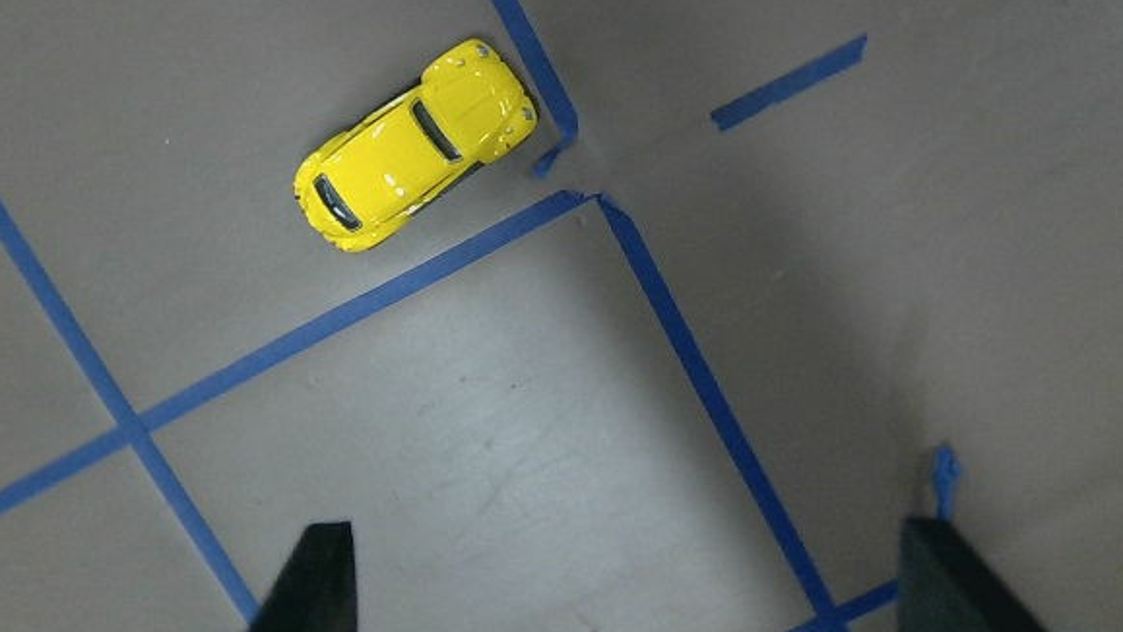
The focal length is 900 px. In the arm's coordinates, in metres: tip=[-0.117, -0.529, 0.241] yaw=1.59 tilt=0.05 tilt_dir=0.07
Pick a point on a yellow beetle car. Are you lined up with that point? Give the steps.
Yellow beetle car: pixel (468, 109)
Going straight down, the gripper lands at: (588, 251)
Offset right in the picture ≈ -0.050 m
Offset up in the picture ≈ 0.065 m
Picture right, in the arm's axes = (cos(yaw), sin(yaw)) = (cos(1.59), sin(1.59)) = (-0.019, 1.000)
Picture up, in the arm's axes = (-sin(yaw), cos(yaw)) = (-1.000, -0.019)
Move = offset right · picture right + offset up · picture up = -0.050 · (-0.019, 1.000) + 0.065 · (-1.000, -0.019) = (-0.064, -0.051) m
New position = tip + move = (-0.117, -0.529) + (-0.064, -0.051) = (-0.181, -0.580) m
Length of the move = √((-0.064)² + (-0.051)²) = 0.082 m
Lined up (within 0.02 m)? 0.082 ≥ 0.02, so no
